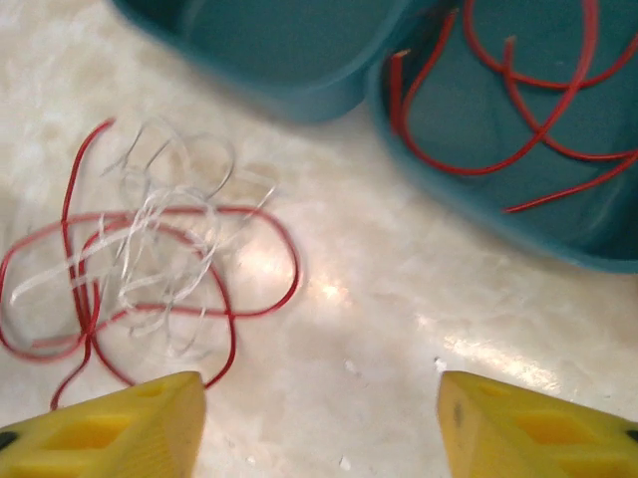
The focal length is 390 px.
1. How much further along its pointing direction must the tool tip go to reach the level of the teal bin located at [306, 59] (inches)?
Roughly 8.1 in.
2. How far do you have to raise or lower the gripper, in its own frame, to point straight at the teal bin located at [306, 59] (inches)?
About 2.8 in up.
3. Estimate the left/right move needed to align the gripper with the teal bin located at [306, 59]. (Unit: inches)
Around 0.3 in to the left.
